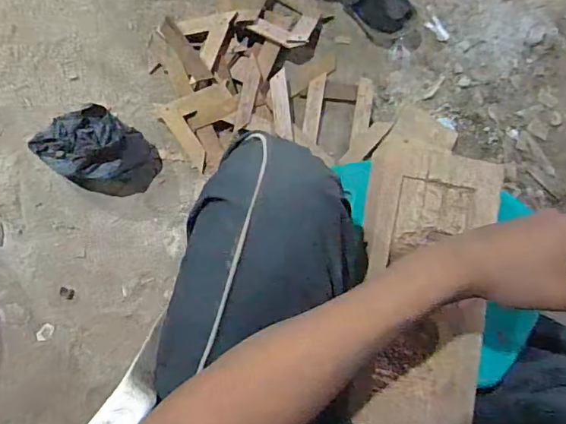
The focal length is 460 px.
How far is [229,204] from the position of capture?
1.216 ft

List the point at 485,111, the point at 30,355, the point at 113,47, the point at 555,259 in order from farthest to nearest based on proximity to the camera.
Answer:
the point at 485,111
the point at 113,47
the point at 30,355
the point at 555,259

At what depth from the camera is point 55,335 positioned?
0.904 m

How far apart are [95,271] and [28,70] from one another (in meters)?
0.452

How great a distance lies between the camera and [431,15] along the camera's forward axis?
46.41 inches

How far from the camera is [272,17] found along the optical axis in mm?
1052

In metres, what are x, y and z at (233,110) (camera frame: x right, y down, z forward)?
(-0.108, -0.215, 0.998)

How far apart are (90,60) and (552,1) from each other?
3.770 ft

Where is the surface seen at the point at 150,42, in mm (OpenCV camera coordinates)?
(-291, -365, 1016)

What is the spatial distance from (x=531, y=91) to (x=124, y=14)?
98.8 centimetres

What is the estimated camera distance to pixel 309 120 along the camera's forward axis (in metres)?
1.060

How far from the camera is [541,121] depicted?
117.2 cm

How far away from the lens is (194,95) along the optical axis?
994mm

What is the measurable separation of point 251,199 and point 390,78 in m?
0.889

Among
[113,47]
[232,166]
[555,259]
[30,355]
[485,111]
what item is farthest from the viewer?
[485,111]

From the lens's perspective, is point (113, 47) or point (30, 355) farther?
point (113, 47)

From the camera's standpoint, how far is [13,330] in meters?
0.896

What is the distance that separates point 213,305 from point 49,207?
2.362 ft

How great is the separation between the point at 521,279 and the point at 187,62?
0.845 metres

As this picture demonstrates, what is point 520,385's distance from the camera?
1.842 feet

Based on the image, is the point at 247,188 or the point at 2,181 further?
the point at 2,181

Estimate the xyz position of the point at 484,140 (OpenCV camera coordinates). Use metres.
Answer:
(0.493, -0.173, 1.162)

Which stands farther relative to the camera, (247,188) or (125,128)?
(125,128)
